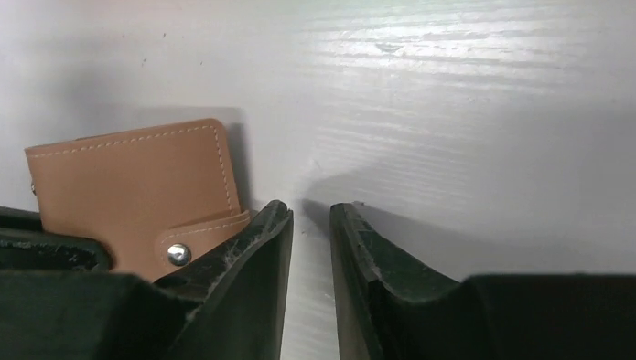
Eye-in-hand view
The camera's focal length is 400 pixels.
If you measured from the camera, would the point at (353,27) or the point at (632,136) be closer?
The point at (632,136) is in front.
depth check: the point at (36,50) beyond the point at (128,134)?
Yes
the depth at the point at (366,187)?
It's 15 centimetres away.
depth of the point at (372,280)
Approximately 8 centimetres.
